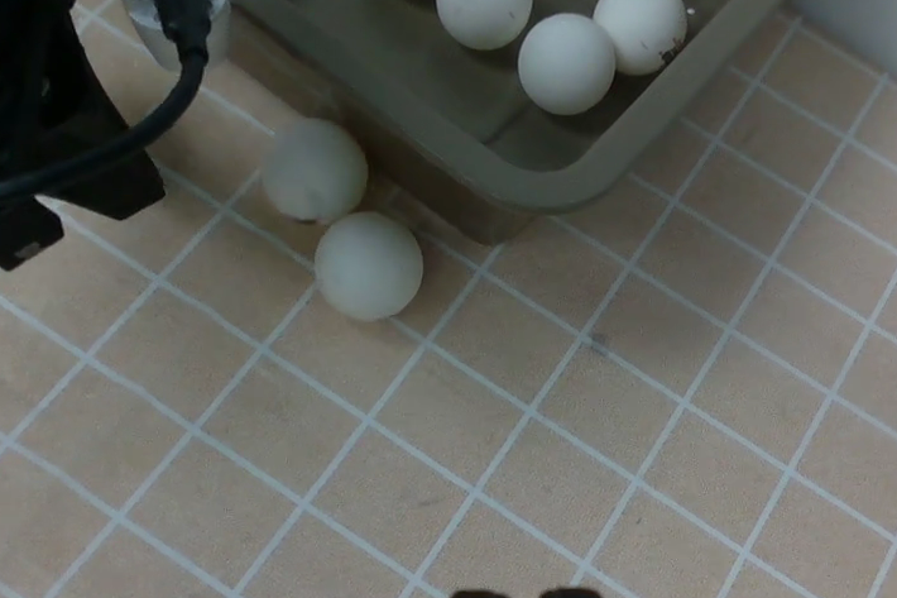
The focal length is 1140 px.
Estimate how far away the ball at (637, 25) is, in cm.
48.2
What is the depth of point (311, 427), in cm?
41.7
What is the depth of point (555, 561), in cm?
41.3
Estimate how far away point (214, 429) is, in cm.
41.1
